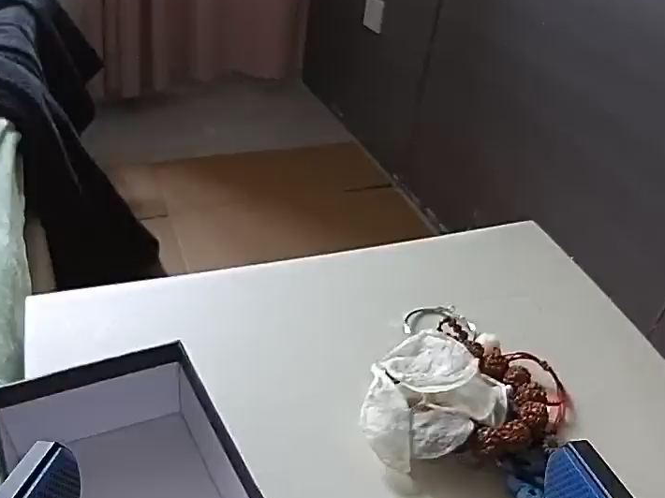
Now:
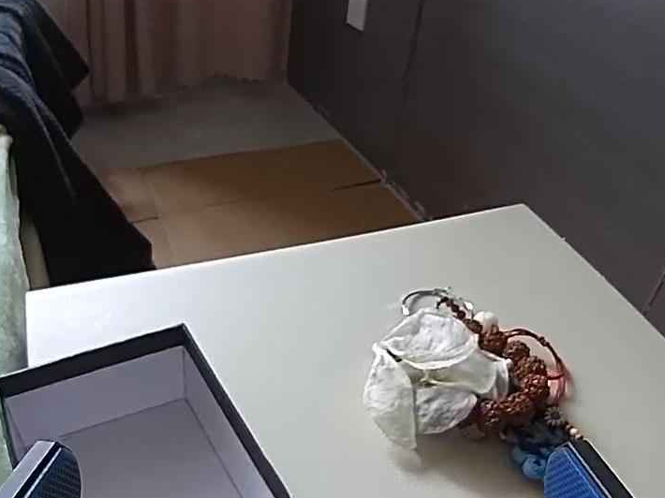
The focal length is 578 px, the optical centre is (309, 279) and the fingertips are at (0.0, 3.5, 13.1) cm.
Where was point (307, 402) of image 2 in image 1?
[302, 422]
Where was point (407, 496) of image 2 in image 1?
out of view
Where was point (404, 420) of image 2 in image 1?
[399, 444]
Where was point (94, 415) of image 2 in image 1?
[87, 427]
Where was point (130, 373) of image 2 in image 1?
[124, 388]
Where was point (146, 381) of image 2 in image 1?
[140, 396]
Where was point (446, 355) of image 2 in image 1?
[445, 379]
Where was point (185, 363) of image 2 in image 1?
[180, 379]
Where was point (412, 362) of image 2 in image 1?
[410, 385]
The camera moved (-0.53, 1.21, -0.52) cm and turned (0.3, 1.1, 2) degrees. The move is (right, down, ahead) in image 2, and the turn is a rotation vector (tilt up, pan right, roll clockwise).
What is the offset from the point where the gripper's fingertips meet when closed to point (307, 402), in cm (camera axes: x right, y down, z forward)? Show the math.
Same point in image 1: (302, 422)
Lens distortion: small
Corrected for the turn = (302, 422) rotated by (-0.3, -1.1, -2) degrees = (296, 426)
Shift in y = 426 − 402 = 24 px
Pixels from centre = 426 − 279 = 147 px
Depth = (focal length × move down − pixels from centre × move ahead) / shift = (578 × 1.21 − 147 × (-0.52)) / 24 = (699.38 − (-76.44)) / 24 = 775.82 / 24 = 32.3 cm
Right of the camera = (x − centre x) × depth / focal length = (307 − 309) × 32.3 / 578 = -0.1 cm
Down from the camera = (y − centre y) × depth / focal length = (402 − 279) × 32.3 / 578 = 6.9 cm
From the fingertips = (right, down, depth) − fingertips = (-0.1, 6.9, 32.3) − (0.0, 3.5, 13.1) = (-0.1, 3.4, 19.2) cm
Between the fingers? no
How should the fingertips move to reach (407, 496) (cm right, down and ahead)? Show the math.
Same point in image 1: out of view, so can't triangulate
Depth by eye ≈ 28.5 cm
Right of the camera ≈ 5.2 cm
Down from the camera ≈ 11.4 cm
From the fingertips = (right, down, depth) − fingertips = (5.2, 11.4, 28.5) − (0.0, 3.5, 13.1) = (5.2, 7.9, 15.4) cm
Between the fingers? no
